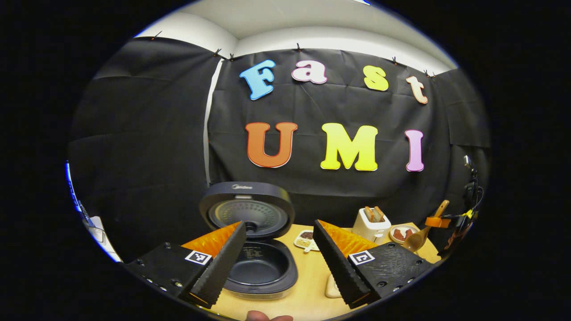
Need the farther of pixel [217, 150] and pixel [361, 239] from the camera.
pixel [217, 150]
Give me the depth of pixel [304, 56]. Use inches. Round it.
30 inches
Pixel [402, 121]: more than 10 inches from the lens or not? Answer yes or no.
yes
Given 55 inches, is pixel [270, 157] nearer the camera than that? Answer yes or no.
yes
What depth does the camera see pixel [295, 138] at (inches)? Round it.
32 inches
What's the distance to pixel [329, 158] from the camera position (inches)? Round it.
31 inches
